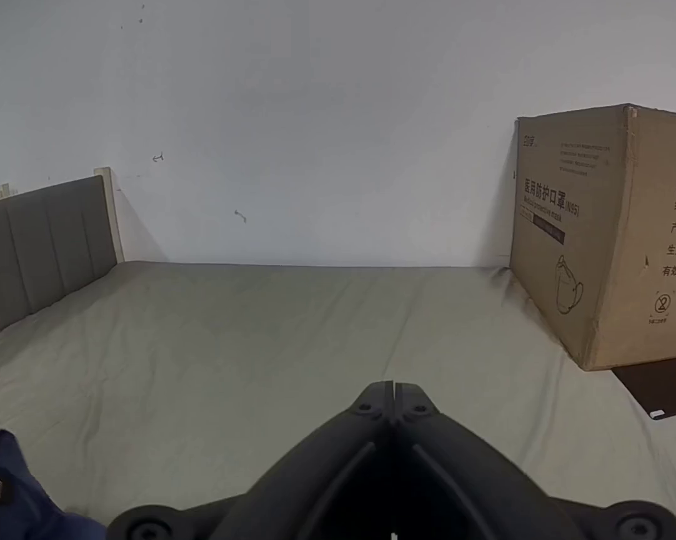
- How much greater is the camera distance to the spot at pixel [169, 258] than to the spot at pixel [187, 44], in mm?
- 299 millimeters
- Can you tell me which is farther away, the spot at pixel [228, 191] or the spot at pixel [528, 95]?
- The spot at pixel [228, 191]
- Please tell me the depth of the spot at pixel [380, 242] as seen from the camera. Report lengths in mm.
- 1168 millimeters
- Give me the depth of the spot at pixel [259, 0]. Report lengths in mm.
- 939 millimeters
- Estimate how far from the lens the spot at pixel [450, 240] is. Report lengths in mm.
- 1129 millimeters
